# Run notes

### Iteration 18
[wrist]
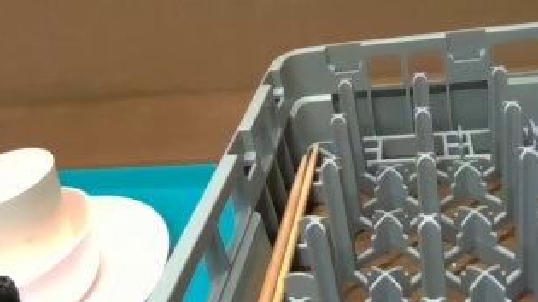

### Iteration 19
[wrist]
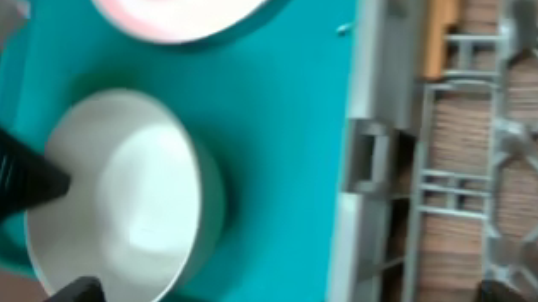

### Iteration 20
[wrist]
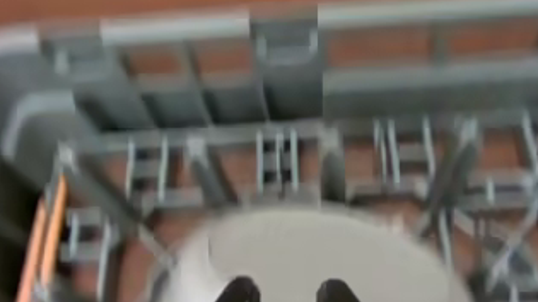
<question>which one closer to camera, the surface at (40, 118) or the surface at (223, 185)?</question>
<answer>The surface at (223, 185) is nearer the lens.</answer>
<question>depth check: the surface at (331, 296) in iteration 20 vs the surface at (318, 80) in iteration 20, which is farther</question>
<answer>The surface at (318, 80) in iteration 20 is the farther one.</answer>
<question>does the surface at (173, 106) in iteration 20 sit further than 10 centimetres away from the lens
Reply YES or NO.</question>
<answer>YES</answer>
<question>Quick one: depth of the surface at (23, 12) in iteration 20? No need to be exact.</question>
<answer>It's roughly 40 centimetres from the lens.</answer>
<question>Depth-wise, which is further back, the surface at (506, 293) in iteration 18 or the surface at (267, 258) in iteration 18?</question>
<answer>My answer is the surface at (267, 258) in iteration 18.</answer>
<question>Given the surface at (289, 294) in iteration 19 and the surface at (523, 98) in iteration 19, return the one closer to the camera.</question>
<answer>The surface at (523, 98) in iteration 19 is in front.</answer>
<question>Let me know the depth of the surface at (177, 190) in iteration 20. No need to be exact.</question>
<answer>Roughly 31 centimetres.</answer>
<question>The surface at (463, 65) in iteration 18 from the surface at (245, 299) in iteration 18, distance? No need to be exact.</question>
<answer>roughly 25 centimetres</answer>
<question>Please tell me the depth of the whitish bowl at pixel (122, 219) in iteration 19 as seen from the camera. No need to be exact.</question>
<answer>About 35 centimetres from the camera.</answer>
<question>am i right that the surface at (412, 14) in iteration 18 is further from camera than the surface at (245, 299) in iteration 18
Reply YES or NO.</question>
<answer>YES</answer>
